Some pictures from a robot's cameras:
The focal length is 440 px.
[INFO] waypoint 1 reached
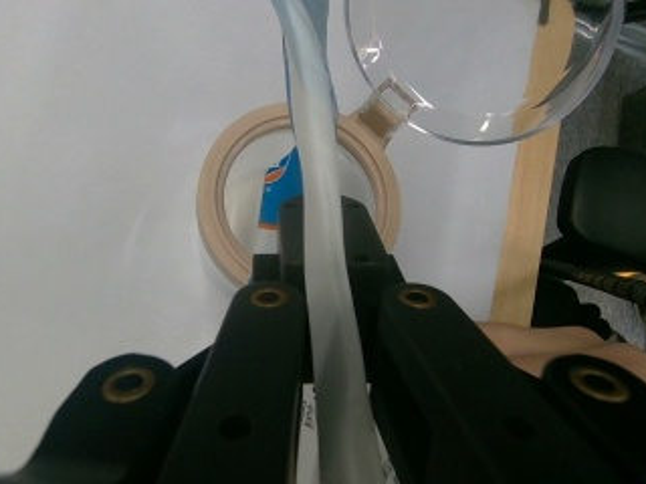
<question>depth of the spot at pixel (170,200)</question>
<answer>about 9.6 inches</answer>
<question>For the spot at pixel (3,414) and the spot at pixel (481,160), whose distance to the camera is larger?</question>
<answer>the spot at pixel (481,160)</answer>
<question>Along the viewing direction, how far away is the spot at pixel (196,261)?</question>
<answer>about 9.6 inches</answer>
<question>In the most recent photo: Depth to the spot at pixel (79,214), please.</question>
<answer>about 9.1 inches</answer>
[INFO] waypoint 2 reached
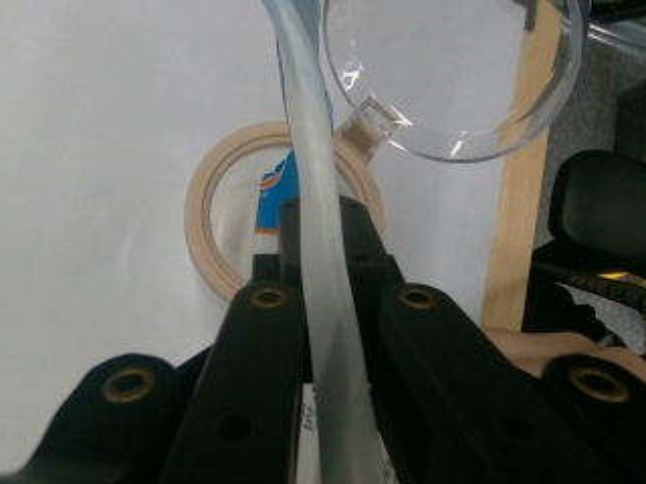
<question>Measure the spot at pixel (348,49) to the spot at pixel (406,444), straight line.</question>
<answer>about 5.2 inches</answer>
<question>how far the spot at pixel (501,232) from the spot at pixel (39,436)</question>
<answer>about 12.0 inches</answer>
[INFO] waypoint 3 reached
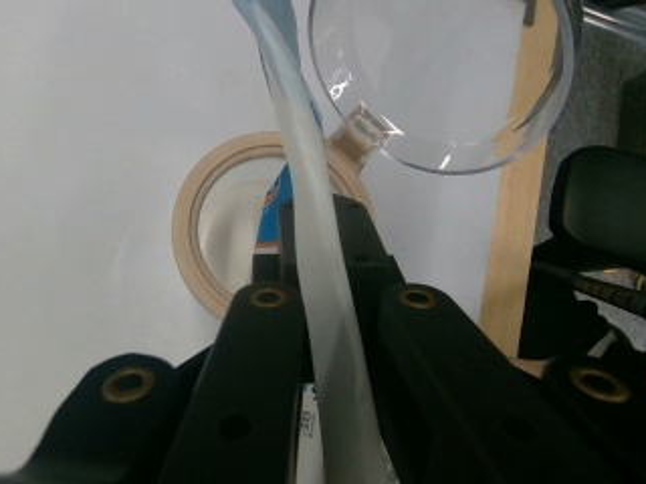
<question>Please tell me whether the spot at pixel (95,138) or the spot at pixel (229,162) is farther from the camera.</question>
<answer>the spot at pixel (95,138)</answer>
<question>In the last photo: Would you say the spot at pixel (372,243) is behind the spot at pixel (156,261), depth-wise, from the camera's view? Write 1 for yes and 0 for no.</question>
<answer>0</answer>
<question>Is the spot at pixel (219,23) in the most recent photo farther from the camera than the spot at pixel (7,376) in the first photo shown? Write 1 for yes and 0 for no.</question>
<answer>1</answer>
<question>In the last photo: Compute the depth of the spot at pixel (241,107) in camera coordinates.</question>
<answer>about 10.6 inches</answer>
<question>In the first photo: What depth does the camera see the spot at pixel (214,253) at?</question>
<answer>about 6.1 inches</answer>
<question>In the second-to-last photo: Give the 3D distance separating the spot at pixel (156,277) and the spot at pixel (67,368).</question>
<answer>about 2.6 inches</answer>
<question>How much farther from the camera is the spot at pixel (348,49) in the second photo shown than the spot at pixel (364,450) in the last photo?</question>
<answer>3.2 inches</answer>
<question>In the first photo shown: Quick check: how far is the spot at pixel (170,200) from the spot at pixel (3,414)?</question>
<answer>about 5.4 inches</answer>
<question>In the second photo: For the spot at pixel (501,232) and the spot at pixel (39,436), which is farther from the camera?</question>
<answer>the spot at pixel (501,232)</answer>
